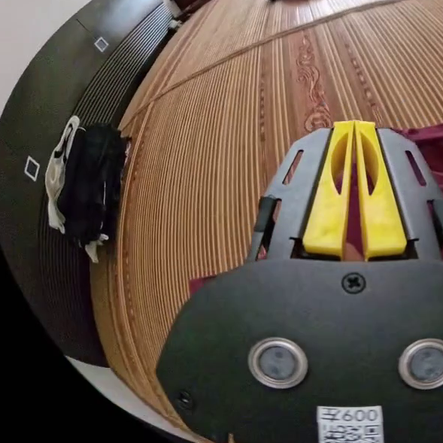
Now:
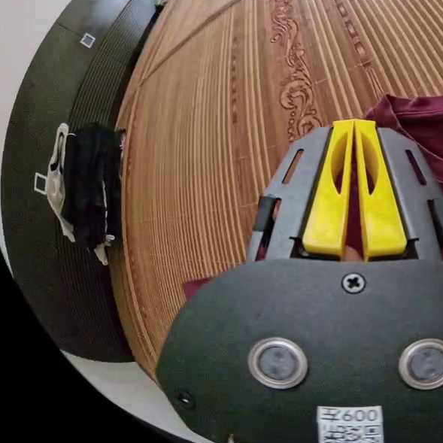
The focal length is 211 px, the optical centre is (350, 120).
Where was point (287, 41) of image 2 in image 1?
[310, 82]
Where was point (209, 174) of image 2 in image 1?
[234, 181]
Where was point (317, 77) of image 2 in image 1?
[335, 111]
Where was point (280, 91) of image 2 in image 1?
[305, 119]
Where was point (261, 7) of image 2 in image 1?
[286, 52]
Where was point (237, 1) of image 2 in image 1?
[264, 43]
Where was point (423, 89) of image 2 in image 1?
[414, 125]
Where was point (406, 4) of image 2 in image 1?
[402, 64]
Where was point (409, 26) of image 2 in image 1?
[404, 80]
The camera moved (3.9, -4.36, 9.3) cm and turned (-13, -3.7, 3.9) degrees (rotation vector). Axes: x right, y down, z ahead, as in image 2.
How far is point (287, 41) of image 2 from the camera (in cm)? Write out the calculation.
Same point in image 1: (310, 82)
Lens distortion: too large to triangulate
Depth ~ 32.5 cm
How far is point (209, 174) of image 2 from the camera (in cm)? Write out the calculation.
Same point in image 1: (234, 181)
Lens distortion: too large to triangulate
Depth ~ 29.3 cm
